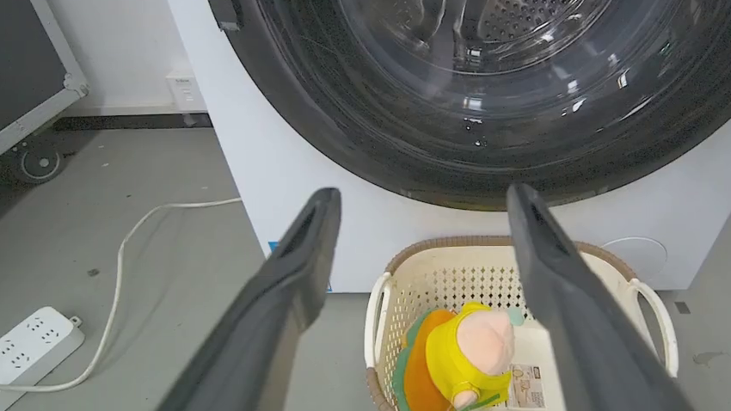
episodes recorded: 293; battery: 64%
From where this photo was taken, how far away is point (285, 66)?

0.384 meters.

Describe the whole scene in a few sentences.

A white front-loading machine with a dark round door stands on a grey floor, with a cream basket in front of it holding a colourful plush toy. A white power strip and its cable lie on the floor to the left. Two dark gripper fingers reach in from the bottom of the view.

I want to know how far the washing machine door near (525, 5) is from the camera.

0.378 meters.

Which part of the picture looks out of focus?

The gripper fingers in the foreground

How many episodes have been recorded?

293 episodes

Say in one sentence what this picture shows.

A gripper's view of a plush toy in a basket in front of a front-loading washing machine.

